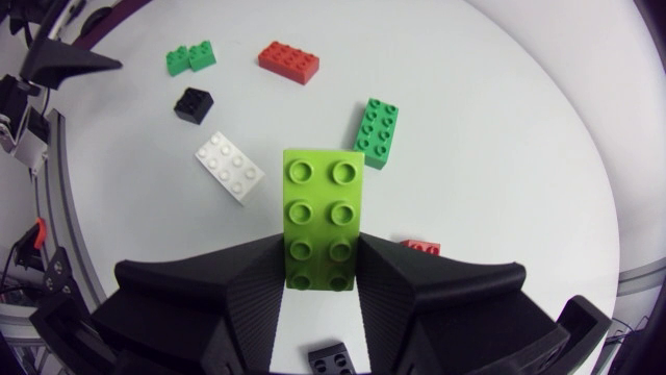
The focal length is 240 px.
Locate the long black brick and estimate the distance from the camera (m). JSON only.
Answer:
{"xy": [335, 357], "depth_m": 0.145}

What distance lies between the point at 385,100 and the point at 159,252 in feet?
0.912

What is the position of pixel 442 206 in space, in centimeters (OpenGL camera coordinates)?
(11.5, -3.0, -20.8)

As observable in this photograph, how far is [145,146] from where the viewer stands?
20.8cm

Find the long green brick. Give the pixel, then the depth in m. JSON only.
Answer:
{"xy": [377, 132], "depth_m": 0.207}

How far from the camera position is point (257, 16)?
11.49 inches

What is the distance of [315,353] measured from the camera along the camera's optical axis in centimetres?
15.1

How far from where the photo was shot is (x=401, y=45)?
0.285 m

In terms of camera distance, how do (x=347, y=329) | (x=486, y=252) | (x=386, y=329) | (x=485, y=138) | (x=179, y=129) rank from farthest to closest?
(x=485, y=138)
(x=179, y=129)
(x=486, y=252)
(x=347, y=329)
(x=386, y=329)

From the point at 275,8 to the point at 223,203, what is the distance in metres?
0.307

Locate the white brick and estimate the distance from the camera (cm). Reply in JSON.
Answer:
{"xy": [233, 166], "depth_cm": 18.7}

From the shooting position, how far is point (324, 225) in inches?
3.82

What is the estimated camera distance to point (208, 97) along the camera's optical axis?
215mm

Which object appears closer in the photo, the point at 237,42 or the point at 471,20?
the point at 237,42

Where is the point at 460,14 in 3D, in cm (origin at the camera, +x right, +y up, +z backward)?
(29.6, 35.1, -36.2)

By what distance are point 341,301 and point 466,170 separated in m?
0.184

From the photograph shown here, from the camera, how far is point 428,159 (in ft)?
0.735

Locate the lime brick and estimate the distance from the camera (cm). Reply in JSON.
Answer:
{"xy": [324, 213], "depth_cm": 9.7}

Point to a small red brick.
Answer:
[423, 248]

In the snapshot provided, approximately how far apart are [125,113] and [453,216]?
0.407m

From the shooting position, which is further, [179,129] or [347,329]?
[179,129]

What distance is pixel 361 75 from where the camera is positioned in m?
0.256
